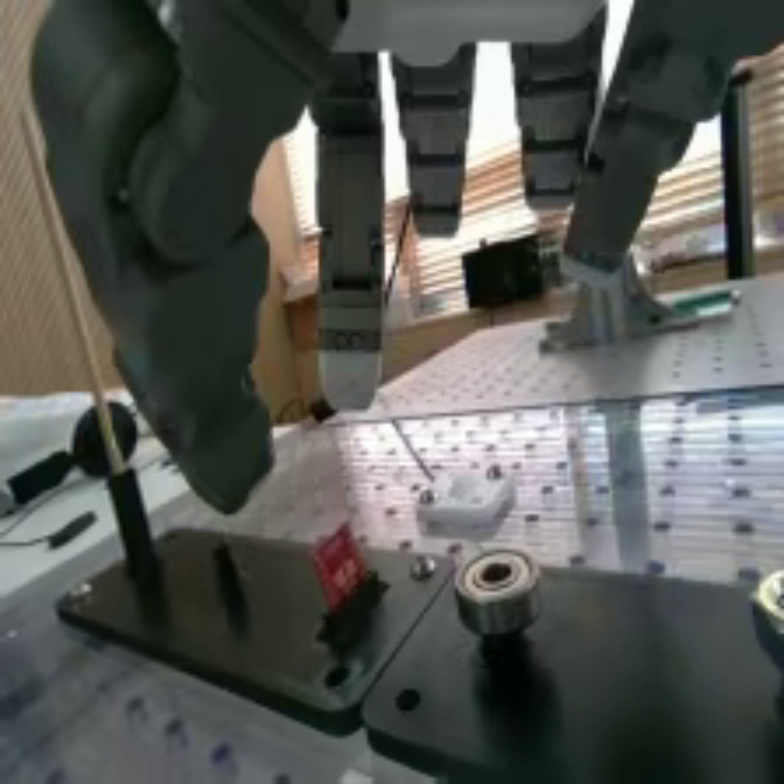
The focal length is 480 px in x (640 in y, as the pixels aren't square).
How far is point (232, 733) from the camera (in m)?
0.143
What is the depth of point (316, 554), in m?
0.160
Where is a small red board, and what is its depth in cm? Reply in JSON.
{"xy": [337, 565], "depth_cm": 16.7}
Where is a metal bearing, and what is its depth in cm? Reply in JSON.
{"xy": [498, 593], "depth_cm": 12.5}
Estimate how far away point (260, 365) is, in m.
3.208
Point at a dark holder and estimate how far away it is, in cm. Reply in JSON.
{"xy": [355, 610], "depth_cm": 16.3}
